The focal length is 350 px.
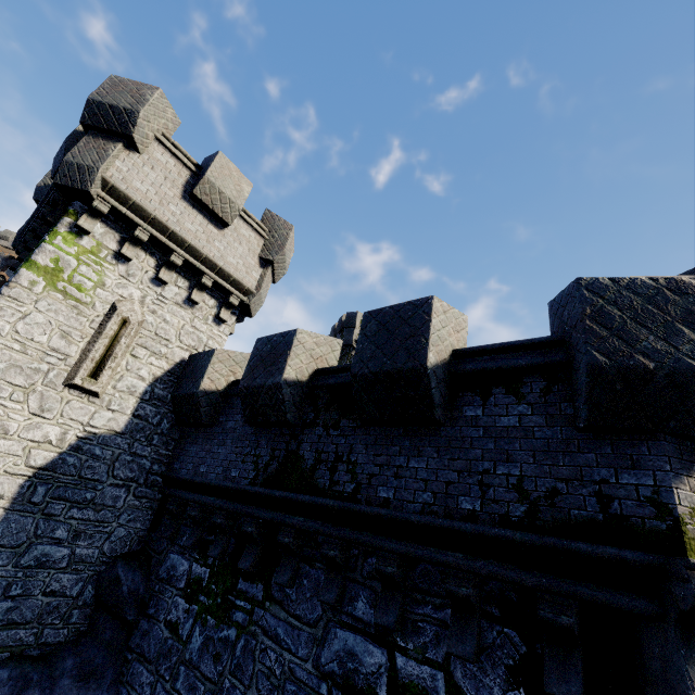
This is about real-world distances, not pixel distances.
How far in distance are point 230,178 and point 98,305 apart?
5.37 m

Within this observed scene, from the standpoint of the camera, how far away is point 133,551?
8.17 metres

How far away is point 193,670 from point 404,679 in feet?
13.7

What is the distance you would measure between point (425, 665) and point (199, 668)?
434 cm

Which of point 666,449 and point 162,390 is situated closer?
point 666,449

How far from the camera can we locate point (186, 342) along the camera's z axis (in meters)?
9.91

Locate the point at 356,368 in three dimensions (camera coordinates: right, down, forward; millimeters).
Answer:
(147, 338, 5551)

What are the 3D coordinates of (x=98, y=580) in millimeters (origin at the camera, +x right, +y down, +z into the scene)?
(-5427, 5072, 7566)

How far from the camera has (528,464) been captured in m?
4.13

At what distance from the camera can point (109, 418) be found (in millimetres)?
8172

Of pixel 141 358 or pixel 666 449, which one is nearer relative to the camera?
pixel 666 449

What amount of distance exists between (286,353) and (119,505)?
18.2ft

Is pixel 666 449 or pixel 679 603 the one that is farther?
pixel 666 449

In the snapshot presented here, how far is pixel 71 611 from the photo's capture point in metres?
7.18

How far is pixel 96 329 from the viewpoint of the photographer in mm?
8211

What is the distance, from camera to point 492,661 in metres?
3.86

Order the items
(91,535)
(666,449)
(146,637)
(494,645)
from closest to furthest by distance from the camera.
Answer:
1. (666,449)
2. (494,645)
3. (146,637)
4. (91,535)

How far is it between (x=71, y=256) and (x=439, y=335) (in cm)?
847

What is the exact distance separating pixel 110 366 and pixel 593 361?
942 centimetres

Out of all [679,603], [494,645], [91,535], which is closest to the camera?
[679,603]

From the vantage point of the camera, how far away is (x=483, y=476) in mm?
4359

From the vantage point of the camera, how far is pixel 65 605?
23.4 feet

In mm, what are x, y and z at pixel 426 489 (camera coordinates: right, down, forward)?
(1066, 1920, 4707)
